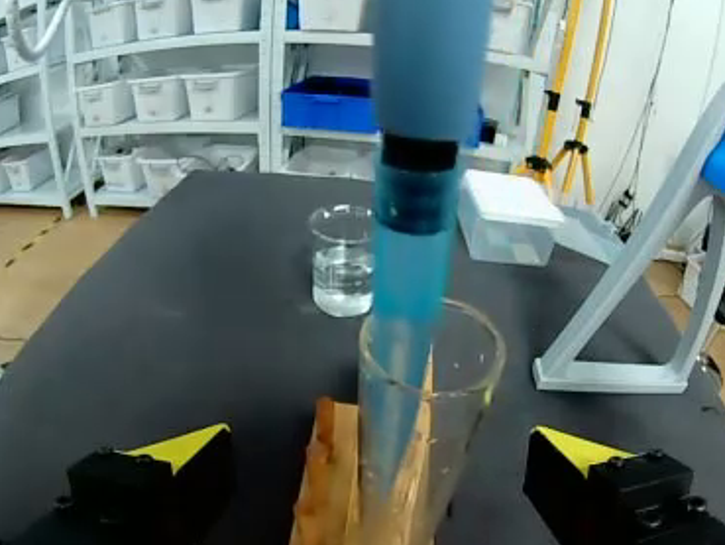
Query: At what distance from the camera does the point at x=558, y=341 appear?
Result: 299mm.
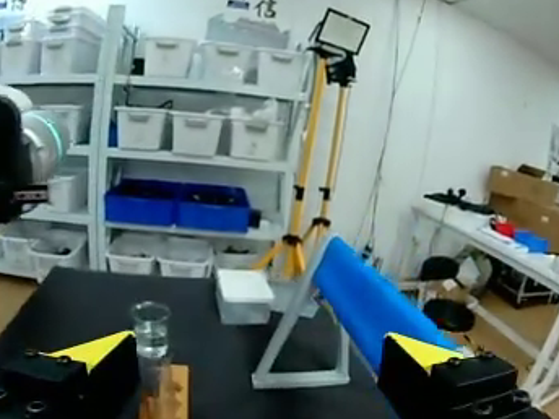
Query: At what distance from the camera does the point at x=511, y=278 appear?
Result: 2678mm.
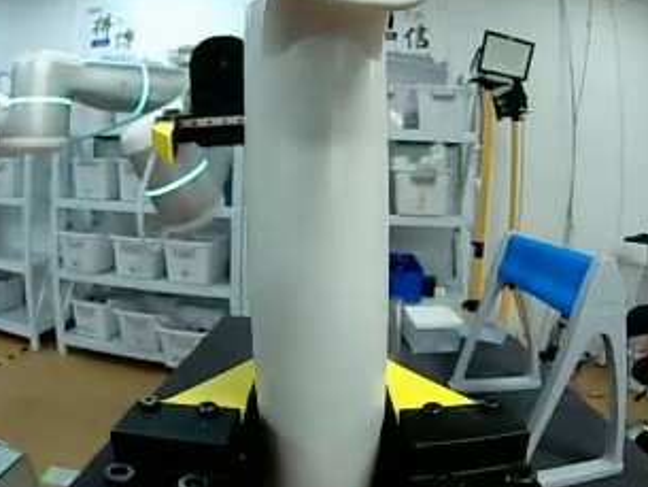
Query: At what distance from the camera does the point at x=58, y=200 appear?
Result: 2286mm.
